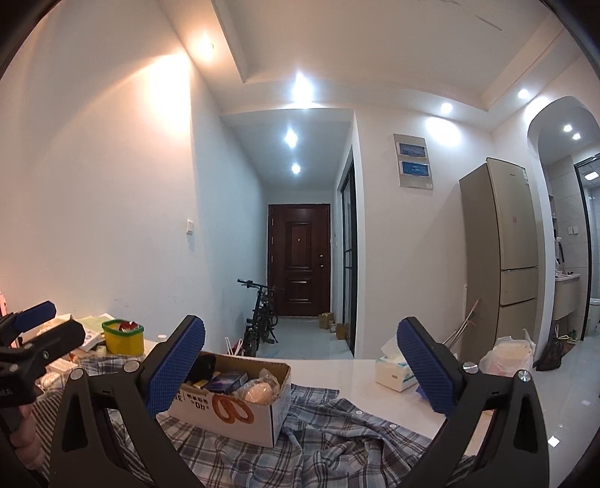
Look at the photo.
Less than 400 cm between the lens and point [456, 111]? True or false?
true
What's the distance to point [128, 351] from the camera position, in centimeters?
I'd say 47.7 cm.
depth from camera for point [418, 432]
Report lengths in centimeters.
Estimated at 25.7 cm.
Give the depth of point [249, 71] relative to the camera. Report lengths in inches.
57.6 in.
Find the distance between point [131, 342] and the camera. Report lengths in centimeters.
Approximately 49.1 cm.
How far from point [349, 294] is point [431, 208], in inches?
Roughly 63.7 in.
